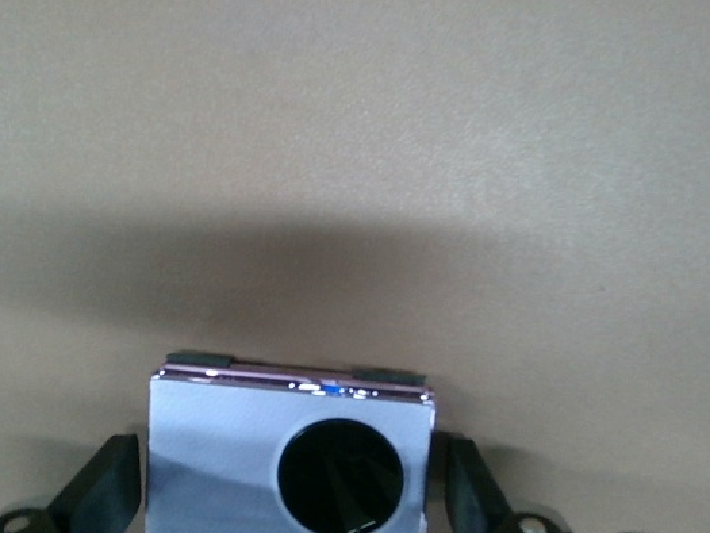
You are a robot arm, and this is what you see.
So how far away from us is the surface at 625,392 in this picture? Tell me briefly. 15 centimeters.
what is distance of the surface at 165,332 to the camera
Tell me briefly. Roughly 15 centimeters.
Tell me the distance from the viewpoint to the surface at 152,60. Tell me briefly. 14 centimeters from the camera.
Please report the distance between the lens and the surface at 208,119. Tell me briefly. It's about 14 centimeters away.
